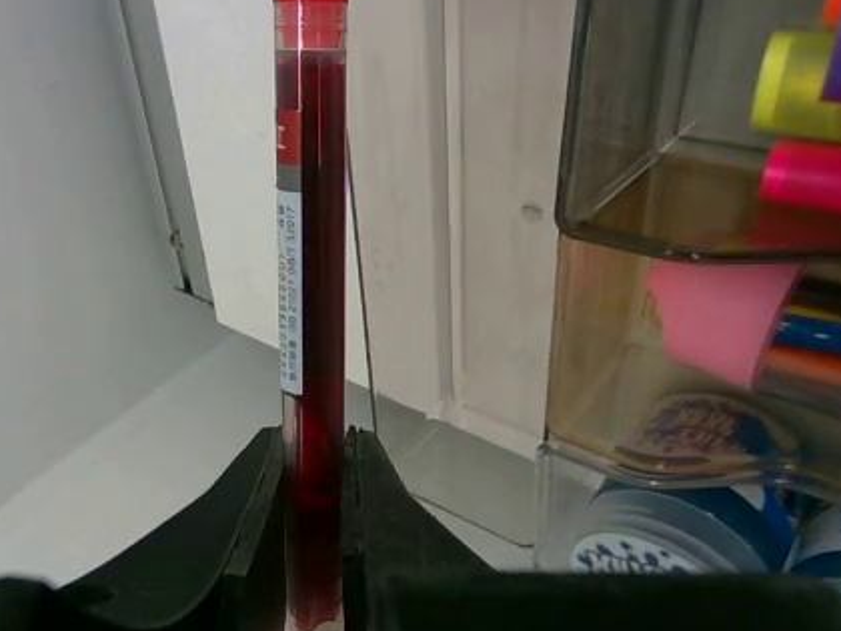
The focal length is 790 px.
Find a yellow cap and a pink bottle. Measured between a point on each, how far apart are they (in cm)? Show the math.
Yellow cap: pixel (813, 89), depth ~ 19.7 cm
Pink bottle: pixel (715, 319), depth ~ 22.5 cm
Gap across the image ~ 5.8 cm
Depth gap = 22.5 - 19.7 = 2.8 cm
Total distance = sqrt(gap across the image**2 + depth gap**2) = sqrt(5.8**2 + 2.8**2) = 6.4 cm
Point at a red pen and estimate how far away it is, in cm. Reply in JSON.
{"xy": [313, 213], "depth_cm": 10.4}
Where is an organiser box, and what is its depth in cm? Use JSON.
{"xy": [605, 113], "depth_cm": 20.7}
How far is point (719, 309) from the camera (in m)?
0.22
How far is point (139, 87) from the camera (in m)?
0.43
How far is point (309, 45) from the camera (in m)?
0.10
